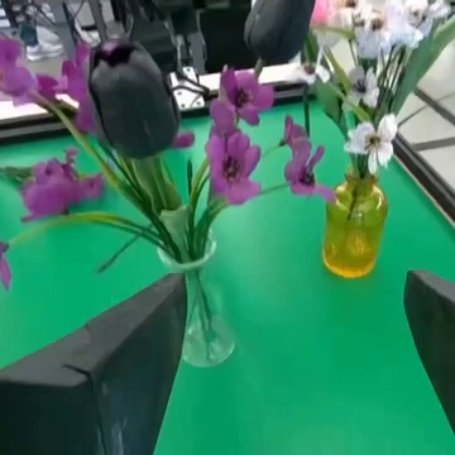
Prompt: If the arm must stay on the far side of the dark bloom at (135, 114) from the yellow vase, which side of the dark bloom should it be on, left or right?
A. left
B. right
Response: A

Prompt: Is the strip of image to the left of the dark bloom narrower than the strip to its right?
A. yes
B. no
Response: A

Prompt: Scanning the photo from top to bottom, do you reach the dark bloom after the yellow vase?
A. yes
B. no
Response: B

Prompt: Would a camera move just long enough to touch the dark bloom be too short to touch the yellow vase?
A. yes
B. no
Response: A

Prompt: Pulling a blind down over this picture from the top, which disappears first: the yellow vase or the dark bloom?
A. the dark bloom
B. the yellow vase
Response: A

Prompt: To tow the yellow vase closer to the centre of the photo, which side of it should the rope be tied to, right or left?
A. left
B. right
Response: A

